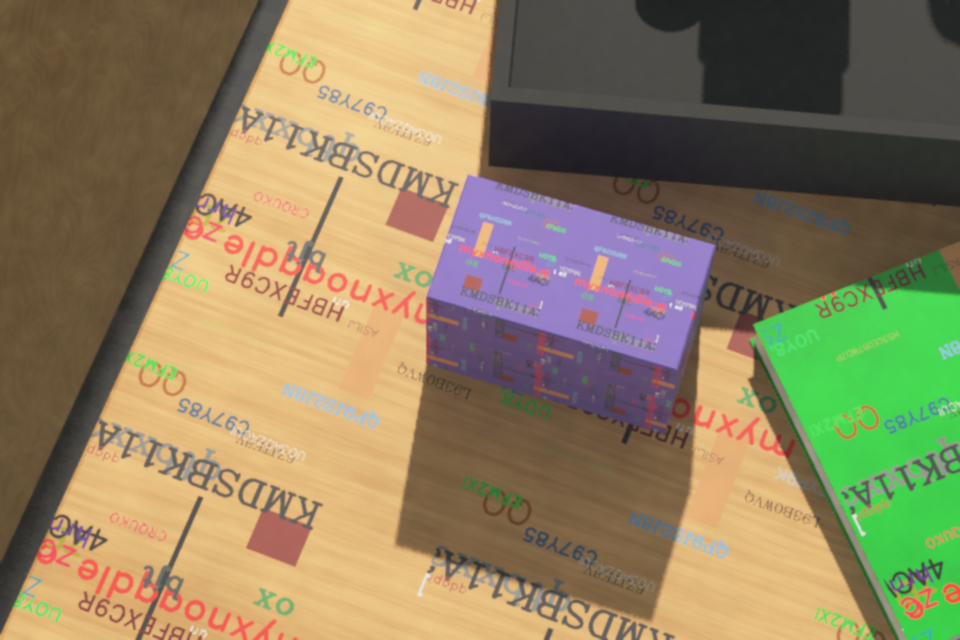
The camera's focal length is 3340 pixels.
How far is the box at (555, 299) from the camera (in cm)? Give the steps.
Actual size: about 11.9 cm
Opposite edges: (437, 265), (693, 340)
Size in the image = sqrt((693 - 437)^2 + (340 - 265)^2) = 267 px
Depth = focal length * actual size / size in the image = 3340 * 11.9 / 267 = 148.9 cm
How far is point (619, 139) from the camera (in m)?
1.549
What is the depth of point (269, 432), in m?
1.541
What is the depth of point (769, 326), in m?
1.541
